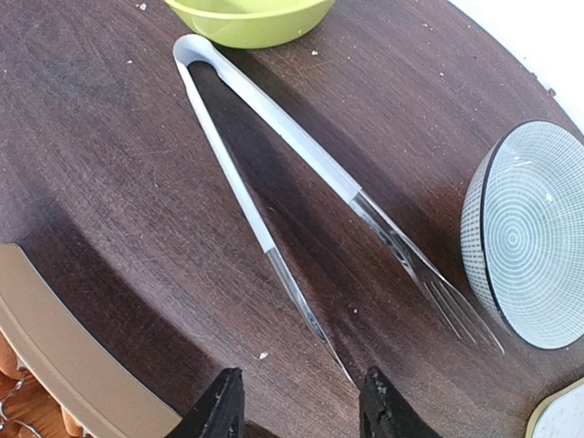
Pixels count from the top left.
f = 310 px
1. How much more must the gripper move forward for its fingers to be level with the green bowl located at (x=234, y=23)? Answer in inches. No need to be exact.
Roughly 4in ahead of the tips.
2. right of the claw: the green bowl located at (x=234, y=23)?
no
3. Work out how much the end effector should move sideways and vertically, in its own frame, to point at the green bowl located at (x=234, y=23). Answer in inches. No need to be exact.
Move 1in left and 5in up.
